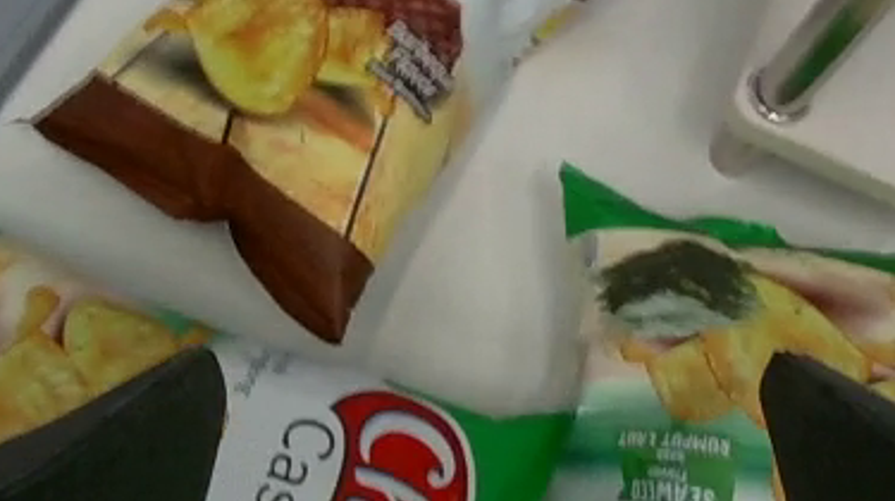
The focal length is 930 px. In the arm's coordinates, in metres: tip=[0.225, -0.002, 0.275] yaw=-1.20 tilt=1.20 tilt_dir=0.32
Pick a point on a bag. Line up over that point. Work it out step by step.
Bag: at (294, 103)
Spot straight below the gripper: (431, 488)
Error right in the picture ≈ -0.061 m
Error up in the picture ≈ 0.147 m
Picture right, in the arm's axes = (cos(yaw), sin(yaw)) = (cos(-1.20), sin(-1.20)) = (0.362, -0.932)
Picture up, in the arm's axes = (-sin(yaw), cos(yaw)) = (0.932, 0.362)
Move = error right × picture right + error up × picture up = -0.061 × (0.362, -0.932) + 0.147 × (0.932, 0.362) = (0.115, 0.110) m
New position = tip + move = (0.225, -0.002) + (0.115, 0.110) = (0.340, 0.108) m
Length of the move = √(0.115² + 0.110²) = 0.159 m
Lined up before moving (within 0.02 m)? 0.159 ≥ 0.02, so no
